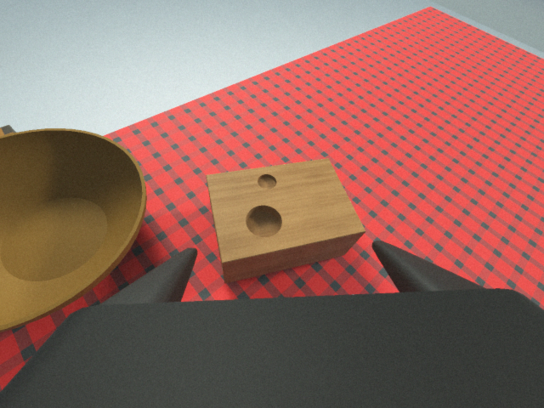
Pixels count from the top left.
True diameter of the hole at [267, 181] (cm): 1.7
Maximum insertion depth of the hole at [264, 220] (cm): 1.0
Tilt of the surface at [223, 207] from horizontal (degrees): 0
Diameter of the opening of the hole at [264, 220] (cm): 2.9
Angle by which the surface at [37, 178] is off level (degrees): 37
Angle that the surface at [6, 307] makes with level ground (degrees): 39
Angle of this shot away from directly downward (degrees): 33
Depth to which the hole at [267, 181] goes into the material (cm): 0.4
